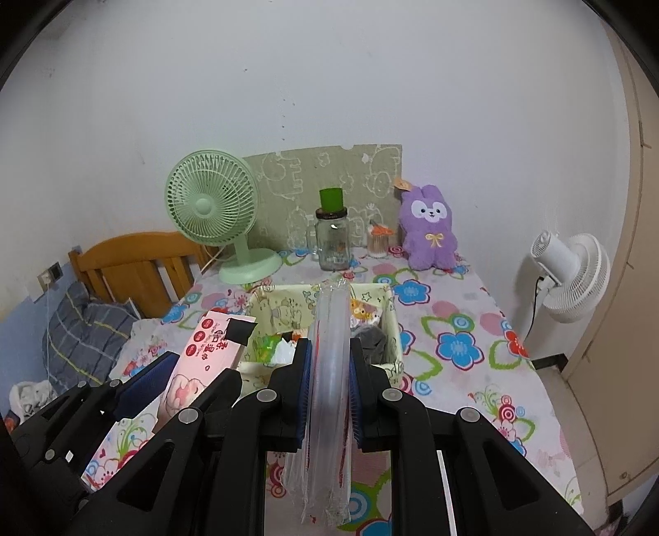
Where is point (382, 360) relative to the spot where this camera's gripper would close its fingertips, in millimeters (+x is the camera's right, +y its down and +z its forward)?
(62, 53, 149)

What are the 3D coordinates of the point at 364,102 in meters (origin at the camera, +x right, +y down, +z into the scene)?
(0.090, -0.441, 0.506)

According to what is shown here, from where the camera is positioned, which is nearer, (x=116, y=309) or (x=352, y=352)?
(x=352, y=352)

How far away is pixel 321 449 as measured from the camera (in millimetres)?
81

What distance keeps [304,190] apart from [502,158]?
0.572 metres

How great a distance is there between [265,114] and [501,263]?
83.0 cm

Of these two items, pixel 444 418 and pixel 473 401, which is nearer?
pixel 444 418

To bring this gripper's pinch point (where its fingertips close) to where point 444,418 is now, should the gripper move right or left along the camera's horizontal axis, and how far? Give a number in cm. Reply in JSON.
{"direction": "right", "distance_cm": 3.7}

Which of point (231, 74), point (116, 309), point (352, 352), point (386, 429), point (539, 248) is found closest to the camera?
point (386, 429)

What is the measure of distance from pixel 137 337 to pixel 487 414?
0.846 metres

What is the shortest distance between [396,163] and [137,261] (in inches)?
36.80

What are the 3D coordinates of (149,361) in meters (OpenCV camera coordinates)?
(-0.328, 0.146, 0.368)

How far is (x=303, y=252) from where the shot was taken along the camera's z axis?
695mm

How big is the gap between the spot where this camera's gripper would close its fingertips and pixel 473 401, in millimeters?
259

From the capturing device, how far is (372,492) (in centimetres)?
18.9

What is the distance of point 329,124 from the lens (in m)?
0.544

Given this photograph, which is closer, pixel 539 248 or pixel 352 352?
pixel 352 352

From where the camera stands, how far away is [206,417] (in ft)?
0.224

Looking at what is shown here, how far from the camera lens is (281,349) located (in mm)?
294

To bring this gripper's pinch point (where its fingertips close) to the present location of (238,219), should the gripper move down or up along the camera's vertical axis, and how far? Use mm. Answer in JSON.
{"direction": "up", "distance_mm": 162}

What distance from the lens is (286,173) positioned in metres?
0.619

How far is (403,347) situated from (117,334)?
3.141 feet

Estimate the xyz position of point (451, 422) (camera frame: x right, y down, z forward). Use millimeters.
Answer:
(40, 46, 66)

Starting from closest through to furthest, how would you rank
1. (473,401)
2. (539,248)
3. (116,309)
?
(473,401) < (539,248) < (116,309)

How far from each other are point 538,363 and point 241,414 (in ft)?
4.863

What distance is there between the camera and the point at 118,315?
750 mm

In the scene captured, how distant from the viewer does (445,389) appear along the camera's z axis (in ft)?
0.949
